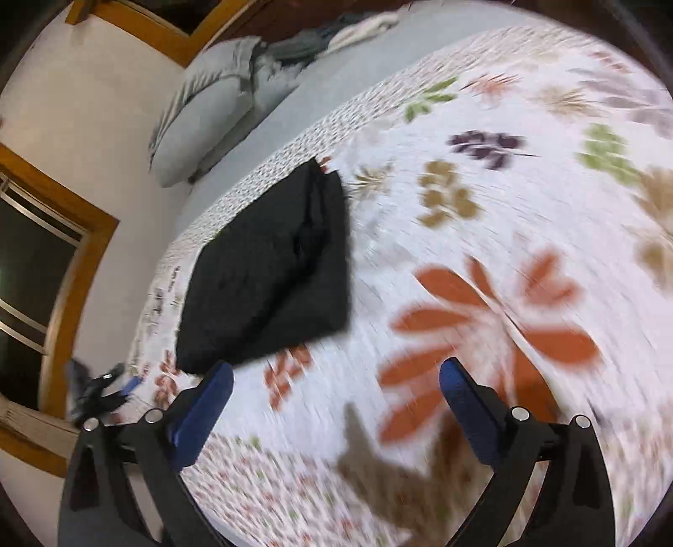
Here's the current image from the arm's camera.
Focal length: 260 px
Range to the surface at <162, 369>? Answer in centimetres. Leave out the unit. 57.0
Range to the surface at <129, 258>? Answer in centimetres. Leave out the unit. 127.0
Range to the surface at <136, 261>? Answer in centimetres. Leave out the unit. 130.8
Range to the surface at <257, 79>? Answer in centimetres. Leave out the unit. 76.3
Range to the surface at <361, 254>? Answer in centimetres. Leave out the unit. 29.1
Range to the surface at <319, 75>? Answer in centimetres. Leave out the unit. 77.0
